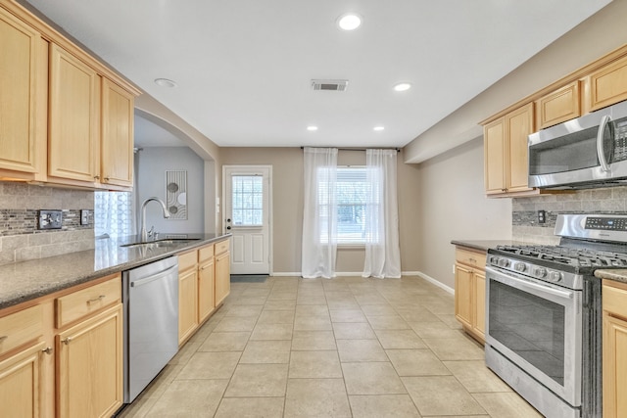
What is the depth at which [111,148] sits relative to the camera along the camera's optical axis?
2.09m

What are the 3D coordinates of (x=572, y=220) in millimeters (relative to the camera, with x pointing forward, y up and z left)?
(2176, -90, -1987)

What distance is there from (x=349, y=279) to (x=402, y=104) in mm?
3144

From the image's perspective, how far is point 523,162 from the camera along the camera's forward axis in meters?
2.37

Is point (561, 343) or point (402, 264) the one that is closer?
point (561, 343)

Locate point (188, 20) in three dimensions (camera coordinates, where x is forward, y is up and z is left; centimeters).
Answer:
(183, 122, 81)

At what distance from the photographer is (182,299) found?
2510mm

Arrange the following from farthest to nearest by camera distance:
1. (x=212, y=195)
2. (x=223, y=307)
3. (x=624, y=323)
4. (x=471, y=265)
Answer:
(x=212, y=195) > (x=223, y=307) > (x=471, y=265) > (x=624, y=323)

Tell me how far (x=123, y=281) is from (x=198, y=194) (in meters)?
4.09

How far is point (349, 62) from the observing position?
235cm

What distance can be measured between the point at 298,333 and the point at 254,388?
3.04 ft

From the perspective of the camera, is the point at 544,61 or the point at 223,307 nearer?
the point at 544,61

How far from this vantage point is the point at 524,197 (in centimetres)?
269

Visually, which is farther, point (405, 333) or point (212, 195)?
point (212, 195)

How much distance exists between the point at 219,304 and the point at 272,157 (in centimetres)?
292

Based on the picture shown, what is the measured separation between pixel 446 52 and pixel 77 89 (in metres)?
2.58

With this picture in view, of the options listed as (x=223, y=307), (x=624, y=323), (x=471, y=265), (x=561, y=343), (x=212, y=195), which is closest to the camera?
(x=624, y=323)

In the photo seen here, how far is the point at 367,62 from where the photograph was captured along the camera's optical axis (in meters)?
2.35

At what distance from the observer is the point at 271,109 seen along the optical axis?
3.40 m

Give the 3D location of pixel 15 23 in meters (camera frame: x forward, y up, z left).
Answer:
(1.38, 0.90, 1.45)

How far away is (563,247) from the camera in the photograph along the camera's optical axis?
218 cm

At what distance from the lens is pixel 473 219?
3734 millimetres

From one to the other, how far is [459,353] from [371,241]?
2950 millimetres
